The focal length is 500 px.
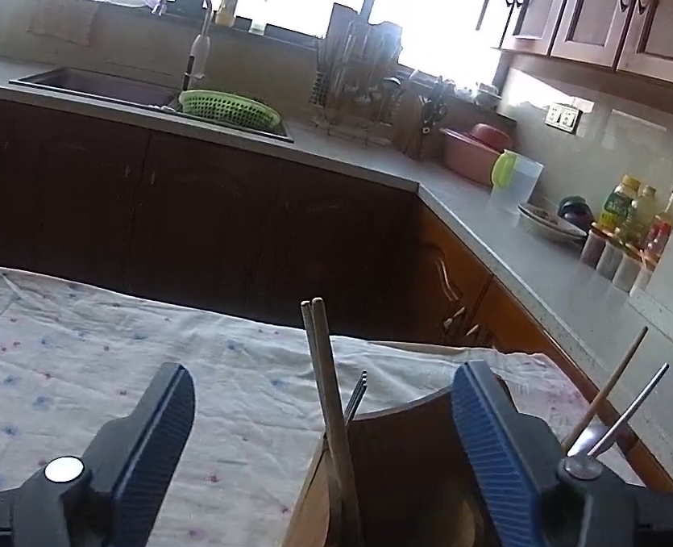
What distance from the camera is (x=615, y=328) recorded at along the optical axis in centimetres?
77.5

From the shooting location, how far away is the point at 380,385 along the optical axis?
515 millimetres

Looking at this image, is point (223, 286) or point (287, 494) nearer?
point (287, 494)

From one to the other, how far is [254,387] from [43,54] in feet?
5.271

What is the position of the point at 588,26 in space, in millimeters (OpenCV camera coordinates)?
(702, -666, 1118)

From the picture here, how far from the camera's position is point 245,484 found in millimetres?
359

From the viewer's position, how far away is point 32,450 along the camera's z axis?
30.5 centimetres

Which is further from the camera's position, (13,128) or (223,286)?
(223,286)

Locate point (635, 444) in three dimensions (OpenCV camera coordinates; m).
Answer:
(0.387, 0.228, 0.535)

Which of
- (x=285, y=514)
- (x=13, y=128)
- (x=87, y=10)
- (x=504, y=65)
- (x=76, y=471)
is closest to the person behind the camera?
(x=76, y=471)

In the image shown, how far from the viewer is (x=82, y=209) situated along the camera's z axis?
46.65 inches

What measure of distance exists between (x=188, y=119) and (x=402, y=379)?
933 mm

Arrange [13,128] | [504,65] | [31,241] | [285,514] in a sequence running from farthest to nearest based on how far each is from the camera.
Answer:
[504,65] → [31,241] → [13,128] → [285,514]

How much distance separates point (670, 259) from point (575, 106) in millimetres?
922

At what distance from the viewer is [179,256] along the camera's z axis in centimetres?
130.4

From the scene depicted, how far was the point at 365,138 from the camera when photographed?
1.661m

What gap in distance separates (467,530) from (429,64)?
201.0 centimetres

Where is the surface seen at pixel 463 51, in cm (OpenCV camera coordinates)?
(55.2, -94.1, 192.8)

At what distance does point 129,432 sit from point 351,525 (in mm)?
155

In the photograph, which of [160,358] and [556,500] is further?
[160,358]

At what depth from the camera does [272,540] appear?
0.319 metres

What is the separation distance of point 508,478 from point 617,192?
4.593ft

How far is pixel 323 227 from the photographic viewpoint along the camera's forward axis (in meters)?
1.350
